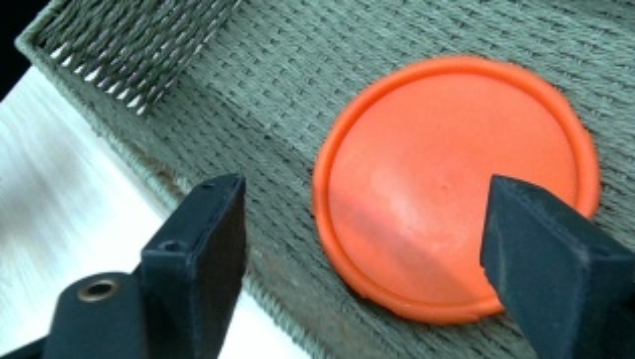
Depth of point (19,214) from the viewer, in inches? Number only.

16.5

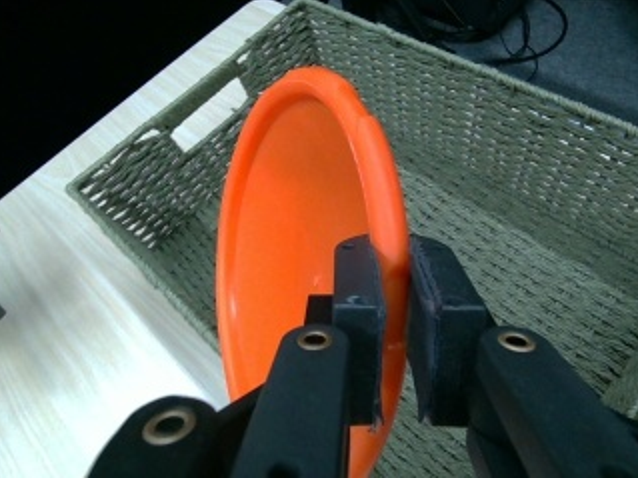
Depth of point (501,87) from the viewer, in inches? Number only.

11.7

